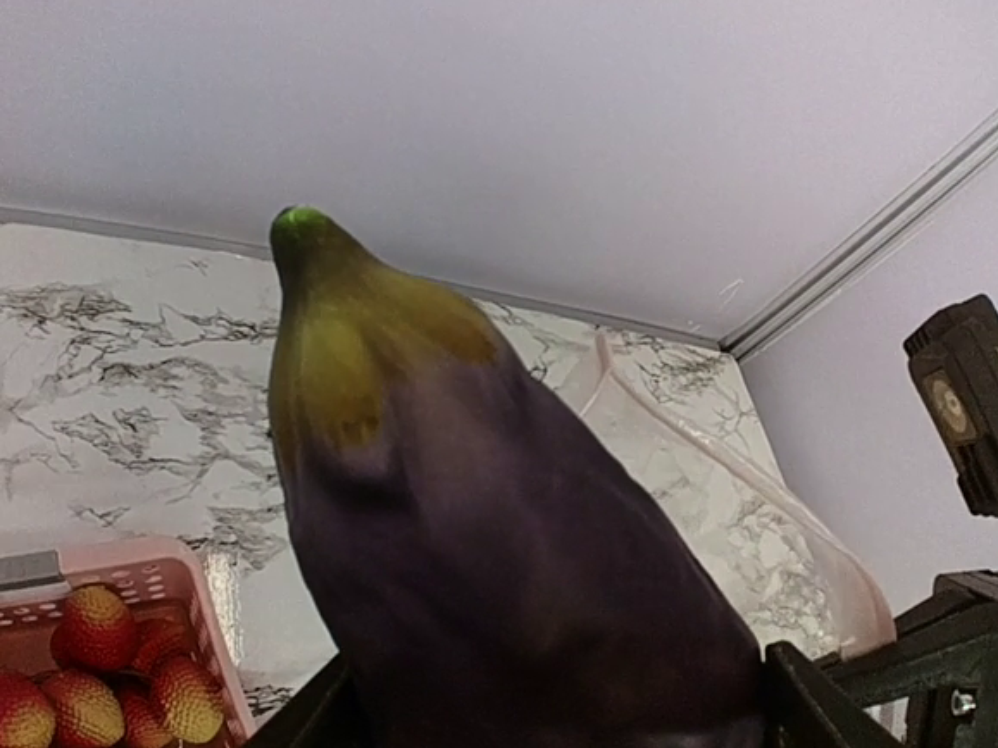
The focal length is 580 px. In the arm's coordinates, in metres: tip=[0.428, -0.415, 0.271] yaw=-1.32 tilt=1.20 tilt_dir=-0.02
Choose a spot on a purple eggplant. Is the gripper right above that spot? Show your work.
Purple eggplant: at (502, 555)
Where the gripper would land: (568, 679)
Offset right in the image ≈ -0.030 m
Offset up in the image ≈ 0.008 m
Image right, in the arm's axes = (cos(yaw), sin(yaw)) = (cos(-1.32), sin(-1.32)) = (0.248, -0.969)
Image up, in the arm's axes = (-sin(yaw), cos(yaw)) = (0.969, 0.248)
Move = offset right × image right + offset up × image up = -0.030 × (0.248, -0.969) + 0.008 × (0.969, 0.248) = (0.000, 0.031) m
Goal = tip + move = (0.428, -0.415) + (0.000, 0.031) = (0.428, -0.384) m
Distance to move = √(0.000² + 0.031²) = 0.031 m
Lined up (within 0.02 m)? 0.031 ≥ 0.02, so no
